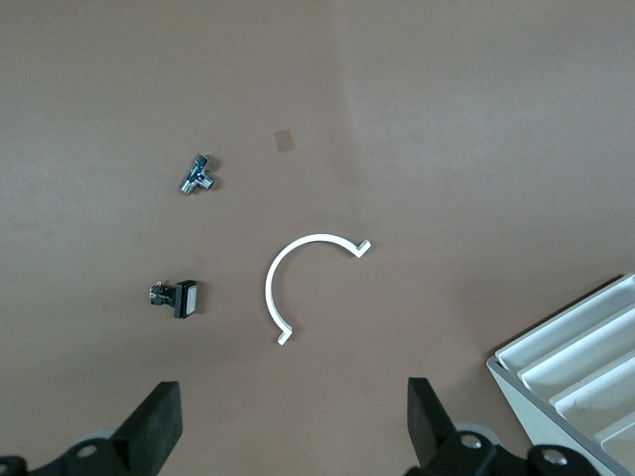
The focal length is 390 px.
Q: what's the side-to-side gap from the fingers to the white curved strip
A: Right 2.5 in.
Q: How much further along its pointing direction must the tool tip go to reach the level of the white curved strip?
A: 15.6 in.
